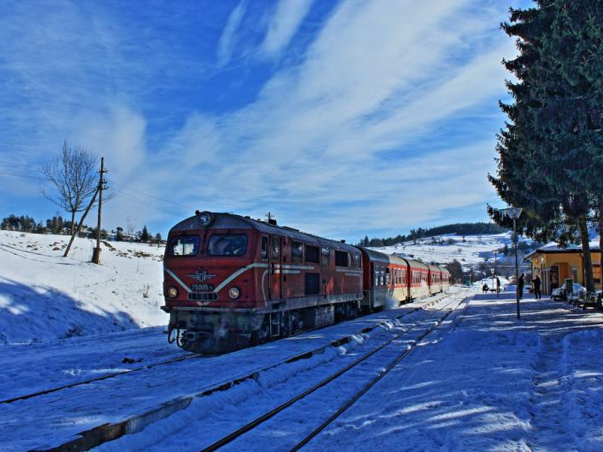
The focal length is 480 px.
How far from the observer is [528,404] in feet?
20.3

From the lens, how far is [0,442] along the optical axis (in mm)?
4834

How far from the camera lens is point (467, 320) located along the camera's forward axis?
18.0m

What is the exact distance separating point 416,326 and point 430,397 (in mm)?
10978

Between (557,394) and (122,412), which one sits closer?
(122,412)

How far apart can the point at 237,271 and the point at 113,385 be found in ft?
13.5

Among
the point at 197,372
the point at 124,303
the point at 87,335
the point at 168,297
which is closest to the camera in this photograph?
the point at 197,372

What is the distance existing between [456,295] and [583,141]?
3805 cm

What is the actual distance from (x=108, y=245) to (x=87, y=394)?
34346mm

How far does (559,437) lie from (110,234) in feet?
224

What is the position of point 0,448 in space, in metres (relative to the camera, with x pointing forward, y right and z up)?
(4.62, -2.88, -2.13)

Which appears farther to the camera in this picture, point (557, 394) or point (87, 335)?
point (87, 335)

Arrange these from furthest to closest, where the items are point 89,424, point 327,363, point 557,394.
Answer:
point 327,363 > point 557,394 > point 89,424

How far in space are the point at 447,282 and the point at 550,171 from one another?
46.5m

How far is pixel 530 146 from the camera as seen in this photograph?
1293 centimetres

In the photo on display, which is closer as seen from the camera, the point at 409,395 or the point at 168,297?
the point at 409,395

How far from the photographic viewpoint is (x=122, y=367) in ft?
31.2

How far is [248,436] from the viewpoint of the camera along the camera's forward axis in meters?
5.41

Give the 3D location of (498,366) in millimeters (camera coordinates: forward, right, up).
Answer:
(8639, 3514, -2503)

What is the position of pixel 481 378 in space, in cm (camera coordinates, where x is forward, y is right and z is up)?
(759, 282, -240)

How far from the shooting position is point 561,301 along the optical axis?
27.2m

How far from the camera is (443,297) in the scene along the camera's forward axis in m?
41.6

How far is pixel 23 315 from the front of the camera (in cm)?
1564
